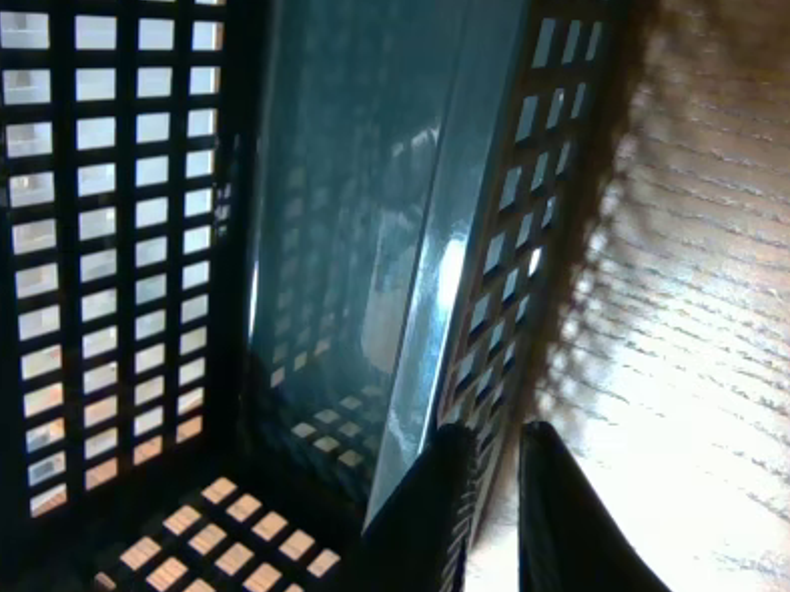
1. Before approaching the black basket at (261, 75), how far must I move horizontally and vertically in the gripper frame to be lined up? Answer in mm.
Left: 71 mm / up: 33 mm.
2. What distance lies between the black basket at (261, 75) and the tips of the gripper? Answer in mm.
148 mm.
